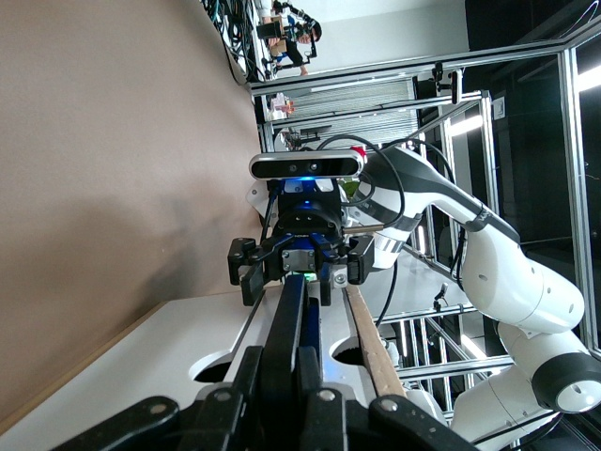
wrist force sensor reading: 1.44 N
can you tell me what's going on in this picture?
it's a sideways view past a black gripper of another robot arm with a camera mounted on it, next to a plain tan surface, with a metal frame behind.
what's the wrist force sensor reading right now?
1.44 N
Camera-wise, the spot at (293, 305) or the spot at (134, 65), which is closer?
spot at (293, 305)
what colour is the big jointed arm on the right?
it's mostly white with dark grey bands at the joints.
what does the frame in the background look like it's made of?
it looks like metal, probably aluminium bars.
